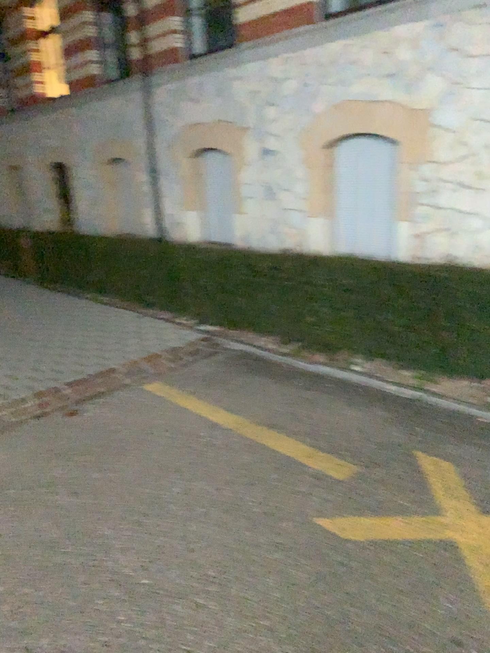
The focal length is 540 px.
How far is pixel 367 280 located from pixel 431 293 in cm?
43

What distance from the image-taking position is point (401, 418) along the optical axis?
10.6 ft

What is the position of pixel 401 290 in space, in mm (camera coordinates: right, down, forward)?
(1014, -185, 3498)

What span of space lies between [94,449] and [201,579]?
4.43ft

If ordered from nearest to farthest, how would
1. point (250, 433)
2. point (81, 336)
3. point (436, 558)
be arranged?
1. point (436, 558)
2. point (250, 433)
3. point (81, 336)

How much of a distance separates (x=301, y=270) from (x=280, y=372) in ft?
2.57

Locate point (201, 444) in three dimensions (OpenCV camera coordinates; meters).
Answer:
(-0.25, 0.73, 3.16)

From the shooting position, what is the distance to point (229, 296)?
455 cm

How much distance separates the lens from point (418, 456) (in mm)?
2809

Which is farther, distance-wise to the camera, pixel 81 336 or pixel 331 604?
pixel 81 336

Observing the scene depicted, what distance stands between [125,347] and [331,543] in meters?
2.98

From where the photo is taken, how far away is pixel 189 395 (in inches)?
151

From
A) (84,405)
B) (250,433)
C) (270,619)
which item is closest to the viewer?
(270,619)

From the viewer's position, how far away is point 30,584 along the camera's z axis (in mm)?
2129

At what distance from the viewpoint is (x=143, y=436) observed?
332 cm

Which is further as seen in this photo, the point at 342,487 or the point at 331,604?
the point at 342,487

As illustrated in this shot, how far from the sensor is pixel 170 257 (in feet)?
16.4

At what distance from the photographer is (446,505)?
94.3 inches

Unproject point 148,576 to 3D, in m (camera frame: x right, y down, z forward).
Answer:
(-0.37, 1.00, 2.11)

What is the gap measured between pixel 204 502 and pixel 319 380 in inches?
61.7

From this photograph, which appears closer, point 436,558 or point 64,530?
point 436,558

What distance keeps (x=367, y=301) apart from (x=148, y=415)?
1.67 m

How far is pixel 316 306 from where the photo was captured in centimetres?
399
